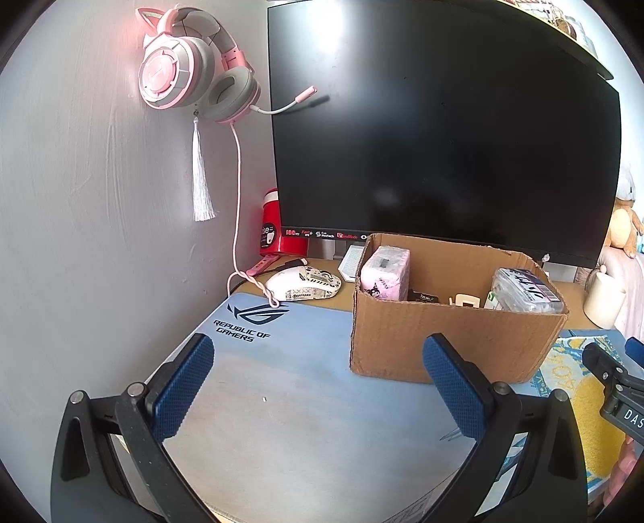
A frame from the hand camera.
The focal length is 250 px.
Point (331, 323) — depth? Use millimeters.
about 325 millimeters
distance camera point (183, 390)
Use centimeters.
about 7.2 centimeters
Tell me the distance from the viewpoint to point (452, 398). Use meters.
about 0.072 meters
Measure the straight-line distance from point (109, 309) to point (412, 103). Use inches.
about 17.1 inches
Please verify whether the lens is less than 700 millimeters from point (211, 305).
yes
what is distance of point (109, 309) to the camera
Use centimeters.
about 20.7 centimeters
